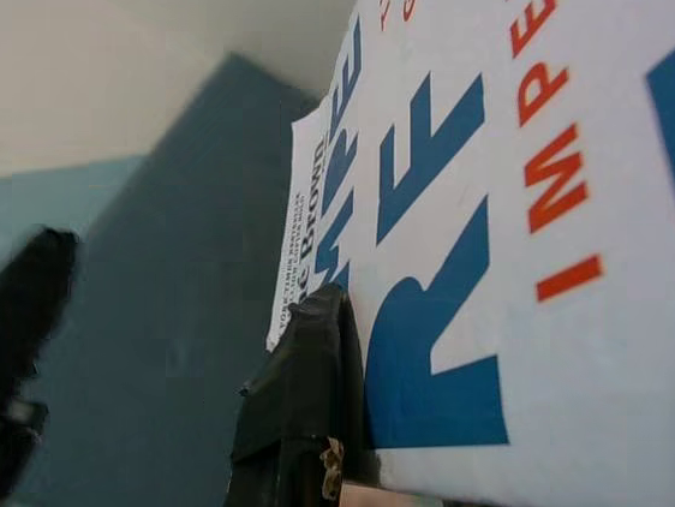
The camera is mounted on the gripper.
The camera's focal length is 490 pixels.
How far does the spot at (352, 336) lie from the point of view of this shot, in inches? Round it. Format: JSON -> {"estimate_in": 4}
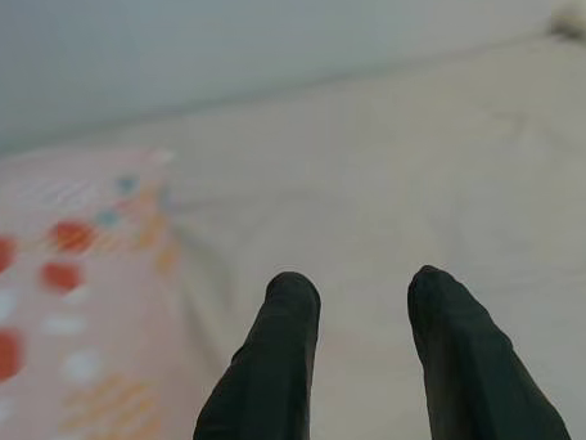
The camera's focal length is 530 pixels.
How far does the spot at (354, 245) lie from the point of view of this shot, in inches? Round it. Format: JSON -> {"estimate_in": 21}
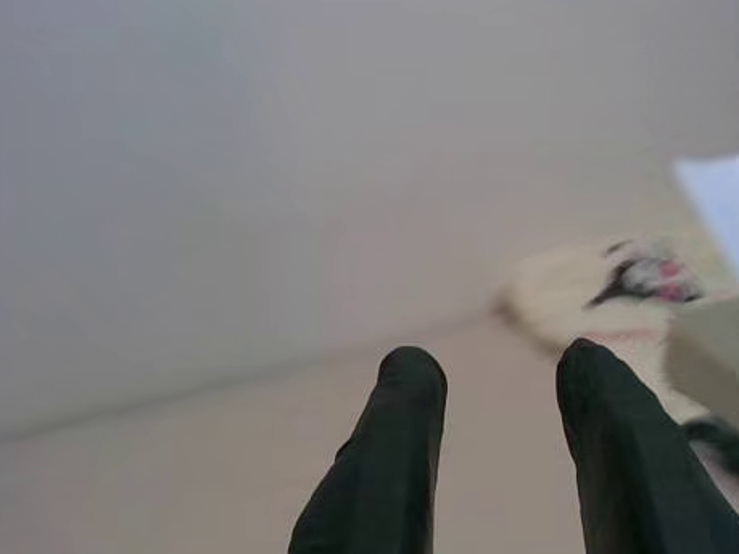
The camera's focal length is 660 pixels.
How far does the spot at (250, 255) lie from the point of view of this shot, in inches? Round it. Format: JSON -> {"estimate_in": 37}
